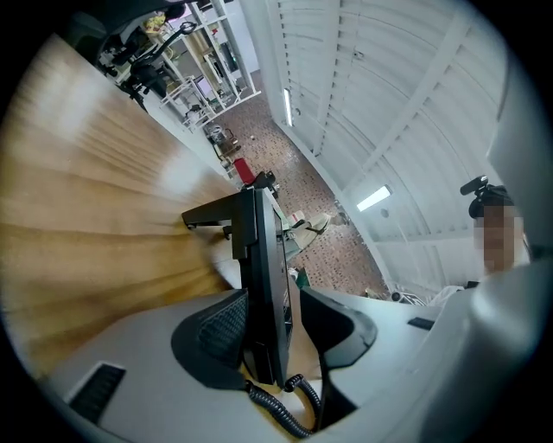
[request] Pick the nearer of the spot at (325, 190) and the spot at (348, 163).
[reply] spot at (348, 163)
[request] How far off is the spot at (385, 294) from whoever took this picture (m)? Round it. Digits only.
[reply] 3.0
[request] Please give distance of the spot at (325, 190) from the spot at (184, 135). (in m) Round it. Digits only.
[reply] 3.7
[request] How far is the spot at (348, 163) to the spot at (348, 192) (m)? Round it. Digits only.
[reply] 0.9
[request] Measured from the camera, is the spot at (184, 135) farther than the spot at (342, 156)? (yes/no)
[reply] no
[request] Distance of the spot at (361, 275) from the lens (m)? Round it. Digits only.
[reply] 3.1
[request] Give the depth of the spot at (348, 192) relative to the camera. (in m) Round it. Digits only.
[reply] 3.2
